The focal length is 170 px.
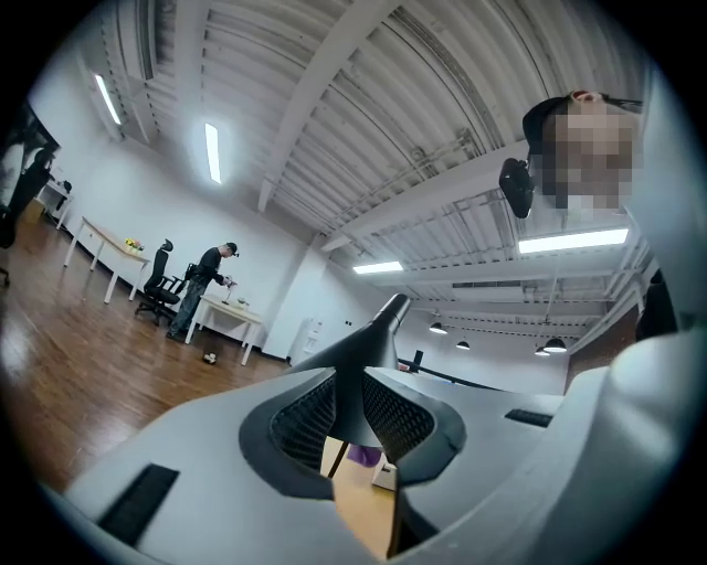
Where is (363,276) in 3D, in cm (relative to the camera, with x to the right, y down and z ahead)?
(32.2, -12.5, 441.4)

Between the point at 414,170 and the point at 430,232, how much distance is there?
1073 millimetres

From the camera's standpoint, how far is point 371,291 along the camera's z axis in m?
4.573

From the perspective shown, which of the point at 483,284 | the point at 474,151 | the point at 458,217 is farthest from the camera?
the point at 483,284

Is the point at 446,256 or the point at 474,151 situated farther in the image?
the point at 446,256

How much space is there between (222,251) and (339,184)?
2005mm

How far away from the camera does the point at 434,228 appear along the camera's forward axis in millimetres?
2310

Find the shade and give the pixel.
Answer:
(357, 381)

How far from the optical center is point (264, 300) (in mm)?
3117

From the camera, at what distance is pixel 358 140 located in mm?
1514

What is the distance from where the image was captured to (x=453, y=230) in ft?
7.116

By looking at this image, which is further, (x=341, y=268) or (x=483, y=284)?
(x=341, y=268)

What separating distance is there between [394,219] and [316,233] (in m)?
2.171

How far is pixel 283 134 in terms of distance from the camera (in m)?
1.386

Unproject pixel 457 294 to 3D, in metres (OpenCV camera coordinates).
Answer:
(2.244, 0.275, 3.185)

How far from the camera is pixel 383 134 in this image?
4.454 ft

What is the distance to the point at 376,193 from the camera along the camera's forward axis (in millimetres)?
2123

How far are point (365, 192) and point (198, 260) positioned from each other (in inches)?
123.73
